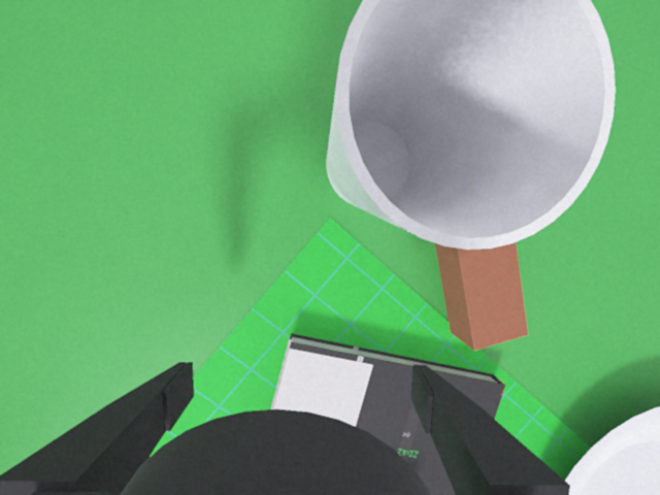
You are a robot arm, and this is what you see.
Operator: Please state the horizontal and vertical adjustment that aligns the gripper's axis with the cup at (470, 114). Use a full sentence.
Robot: To center the cup at (470, 114) on the tool axis, the gripper moves 7.1 centimeters to the right and 11.8 centimeters up.
Operator: Looking at the image, is the block at (483, 294) situated on the gripper's left or right? Use a full sentence.
Robot: The side of the gripper that the block at (483, 294) is on is the right.
Operator: Does the robot need to move its hand up or down, as its camera sees things, to point at the block at (483, 294)? Use a full sentence.
Robot: Per the wrist feed, pointing the jaws at the block at (483, 294) needs a move up.
Operator: Compute the lateral displacement of point (399, 84) from the center of the fingertips. Use a full sentence.
Robot: Compared with the fingertips, point (399, 84) sits off to the side by 4.3 centimeters to the right.
Operator: How far is point (652, 64) from my fingertips? Use a full sentence.
Robot: The gap from the gripper tips to point (652, 64) is around 29.6 centimeters.
Operator: How far should I advance the hand so its fingertips are level with the block at (483, 294)? Use a full sentence.
Robot: The axial distance from the jaws to the block at (483, 294) is 3.7 centimeters.
Operator: What is the Euclidean distance from the gripper fingertips to point (275, 352)? Use a full sentence.
Robot: The distance separating point (275, 352) from the fingertips is 5.4 centimeters.
